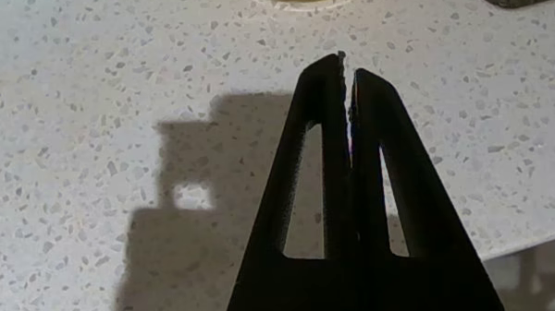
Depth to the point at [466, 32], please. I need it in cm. approx. 27.7 centimetres
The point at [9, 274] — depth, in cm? approx. 25.3 centimetres
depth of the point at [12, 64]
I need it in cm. approx. 28.2 centimetres
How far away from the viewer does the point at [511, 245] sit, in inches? approx. 9.9 inches
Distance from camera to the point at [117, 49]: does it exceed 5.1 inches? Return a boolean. true
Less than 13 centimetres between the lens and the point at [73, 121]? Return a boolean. false
